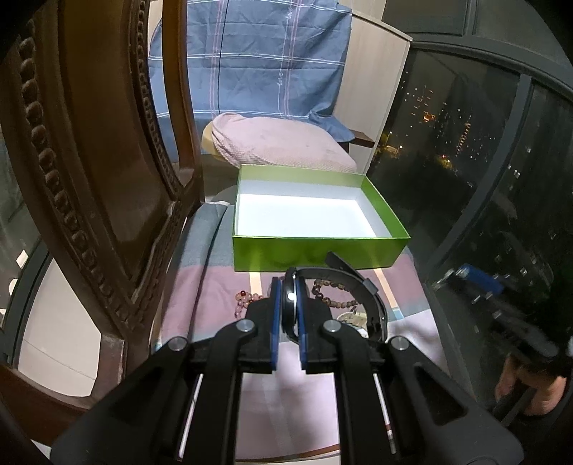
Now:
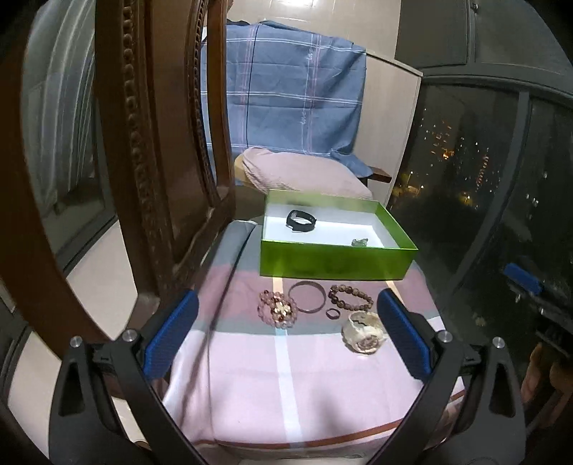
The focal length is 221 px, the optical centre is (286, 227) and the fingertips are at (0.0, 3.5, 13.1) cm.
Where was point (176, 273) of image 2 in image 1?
[137, 299]
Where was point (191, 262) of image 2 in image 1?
[153, 277]
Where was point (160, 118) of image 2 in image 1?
[81, 106]
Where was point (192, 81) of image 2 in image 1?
[134, 50]
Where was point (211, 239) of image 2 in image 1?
[177, 235]
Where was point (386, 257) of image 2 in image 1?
[375, 244]
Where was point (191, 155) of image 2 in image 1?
[138, 141]
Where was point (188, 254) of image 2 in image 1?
[148, 270]
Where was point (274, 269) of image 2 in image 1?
[251, 263]
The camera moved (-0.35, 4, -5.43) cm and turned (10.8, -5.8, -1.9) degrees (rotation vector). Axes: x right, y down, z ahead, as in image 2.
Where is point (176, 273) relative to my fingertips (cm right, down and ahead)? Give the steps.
Match in image 1: (137, 299)
Lens distortion: too large to triangulate
Estimated depth ≈ 20.3 cm
Right of the camera ≈ -11.2 cm
Down from the camera ≈ 4.7 cm
Offset = (right, down, depth) − fingertips = (-11.2, 4.7, 20.3) − (0.0, 3.5, 13.1) = (-11.2, 1.2, 7.2) cm
Between the fingers? no
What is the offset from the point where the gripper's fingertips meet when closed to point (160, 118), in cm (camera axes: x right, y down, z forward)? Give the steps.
Match in image 1: (81, 106)
Lens distortion: too large to triangulate
Estimated depth ≈ 16.4 cm
Right of the camera ≈ -11.8 cm
Down from the camera ≈ -10.2 cm
Offset = (right, down, depth) − fingertips = (-11.8, -10.2, 16.4) − (0.0, 3.5, 13.1) = (-11.8, -13.7, 3.3) cm
Between the fingers? no
